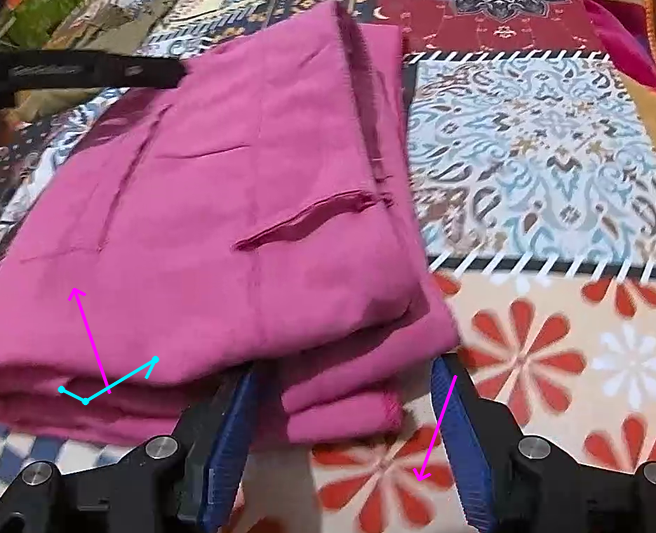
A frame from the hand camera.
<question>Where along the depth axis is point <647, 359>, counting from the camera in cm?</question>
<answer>10.9 centimetres or so.</answer>
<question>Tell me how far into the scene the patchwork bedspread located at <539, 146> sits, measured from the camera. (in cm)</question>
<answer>It's 16.9 centimetres away.</answer>
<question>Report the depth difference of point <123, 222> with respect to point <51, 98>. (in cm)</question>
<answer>Approximately -27.9 centimetres.</answer>
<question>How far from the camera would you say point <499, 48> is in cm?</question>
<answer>22.9 centimetres or so.</answer>
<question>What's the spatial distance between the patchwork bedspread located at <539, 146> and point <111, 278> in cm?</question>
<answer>roughly 17.7 centimetres</answer>
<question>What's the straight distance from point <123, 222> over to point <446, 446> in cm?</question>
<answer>Roughly 12.9 centimetres in a straight line.</answer>
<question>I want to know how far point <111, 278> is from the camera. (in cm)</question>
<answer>It's about 12.8 centimetres away.</answer>
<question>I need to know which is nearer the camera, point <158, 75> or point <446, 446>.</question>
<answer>The nearer one is point <446, 446>.</answer>
